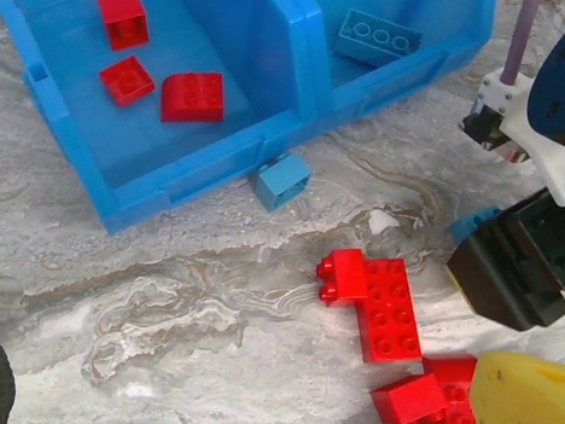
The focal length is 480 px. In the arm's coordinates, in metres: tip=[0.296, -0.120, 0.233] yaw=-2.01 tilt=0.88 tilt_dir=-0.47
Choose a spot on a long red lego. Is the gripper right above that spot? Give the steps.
Long red lego: at (388, 308)
Going straight down, the gripper lands at: (224, 407)
Offset right in the image ≈ 0.102 m
Offset up in the image ≈ 0.058 m
Image right, in the arm's axes = (cos(yaw), sin(yaw)) = (cos(-2.01), sin(-2.01)) = (-0.425, -0.905)
Image up, in the arm's axes = (-sin(yaw), cos(yaw)) = (0.905, -0.425)
Move = offset right × image right + offset up × image up = 0.102 × (-0.425, -0.905) + 0.058 × (0.905, -0.425) = (0.009, -0.117) m
Target = tip + move = (0.296, -0.120) + (0.009, -0.117) = (0.305, -0.237) m
Length of the move = √(0.009² + (-0.117)²) = 0.117 m
Lined up (within 0.02 m)? 0.117 ≥ 0.02, so no
